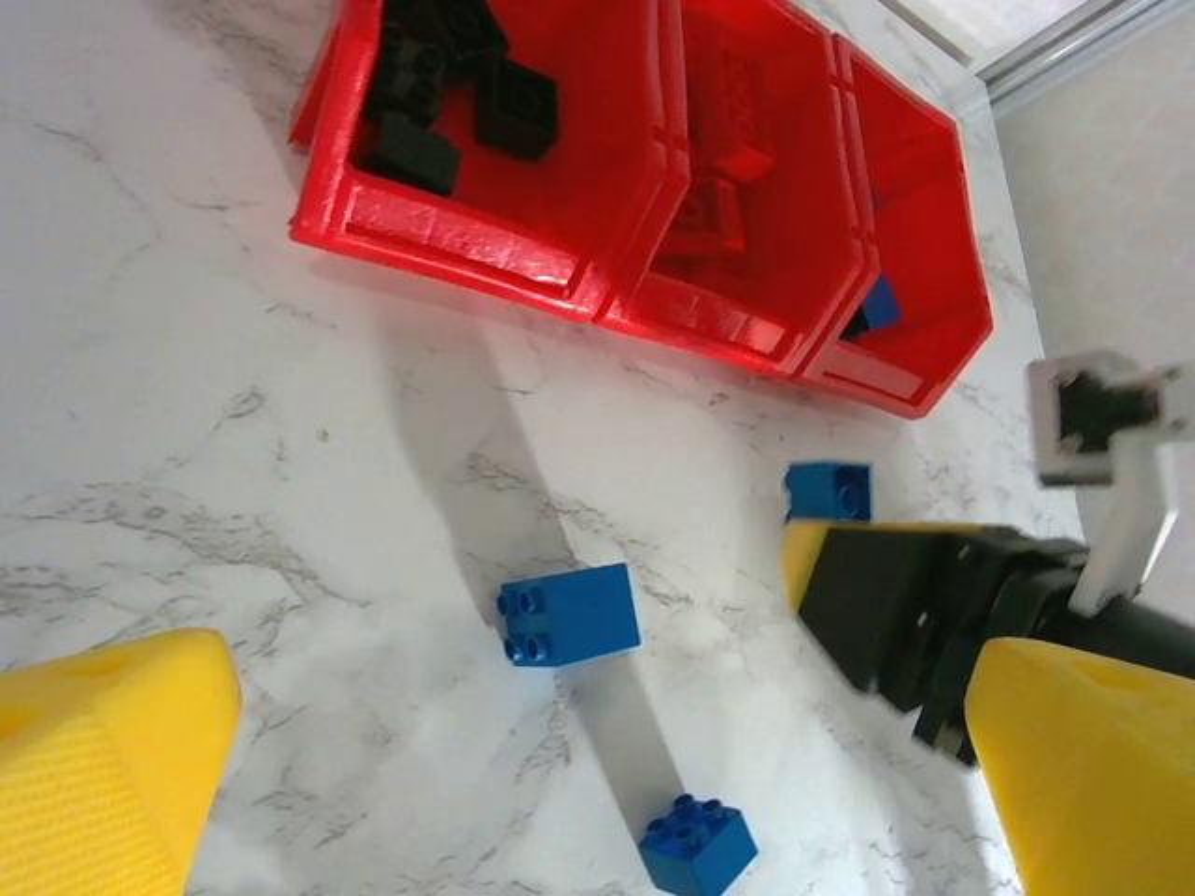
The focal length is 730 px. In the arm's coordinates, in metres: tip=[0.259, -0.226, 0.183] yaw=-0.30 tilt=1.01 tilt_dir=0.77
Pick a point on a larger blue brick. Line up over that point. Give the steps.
Larger blue brick: pixel (570, 616)
Where the gripper would land: (269, 674)
Offset right in the picture ≈ 0.091 m
Offset up in the picture ≈ 0.022 m
Picture right, in the arm's axes = (cos(yaw), sin(yaw)) = (cos(-0.30), sin(-0.30)) = (0.955, -0.296)
Picture up, in the arm's axes = (-sin(yaw), cos(yaw)) = (0.296, 0.955)
Move = offset right · picture right + offset up · picture up = 0.091 · (0.955, -0.296) + 0.022 · (0.296, 0.955) = (0.093, -0.006) m
Target = tip + move = (0.259, -0.226) + (0.093, -0.006) = (0.352, -0.232) m
Length of the move = √(0.093² + (-0.006)²) = 0.093 m
Lined up before moving (within 0.02 m)? 0.093 ≥ 0.02, so no
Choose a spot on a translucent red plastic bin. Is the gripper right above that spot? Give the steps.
Translucent red plastic bin: pixel (828, 168)
Where the gripper would land: (269, 674)
Offset right in the picture ≈ 0.205 m
Offset up in the picture ≈ 0.239 m
Picture right, in the arm's axes = (cos(yaw), sin(yaw)) = (cos(-0.30), sin(-0.30)) = (0.955, -0.296)
Picture up, in the arm's axes = (-sin(yaw), cos(yaw)) = (0.296, 0.955)
Move = offset right · picture right + offset up · picture up = 0.205 · (0.955, -0.296) + 0.239 · (0.296, 0.955) = (0.267, 0.168) m
Target = tip + move = (0.259, -0.226) + (0.267, 0.168) = (0.526, -0.058) m
Length of the move = √(0.267² + 0.168²) = 0.315 m
Lined up (within 0.02 m)? 0.315 ≥ 0.02, so no
